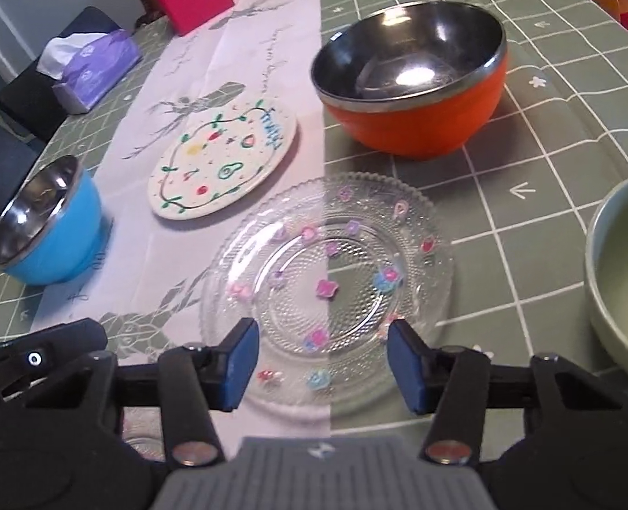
### I want to know how far the spot at pixel 312,245 is from the camera. Round it. Write numbers in words.
Twenty-seven centimetres.

### What is the depth value of the spot at pixel 432,114? Round it. Write numbers in words.
Twenty-two centimetres.

### whether the spot at pixel 4,19 is farther from the viewer than the spot at pixel 261,231
Yes or no?
Yes.

### Distance from the spot at pixel 167,284 to the spot at pixel 148,336? Round it. Write numbers in words.
Four centimetres.

### What's the depth of the spot at pixel 162,271 in this frame? Round it. Write numbers in words.
Thirty-one centimetres.

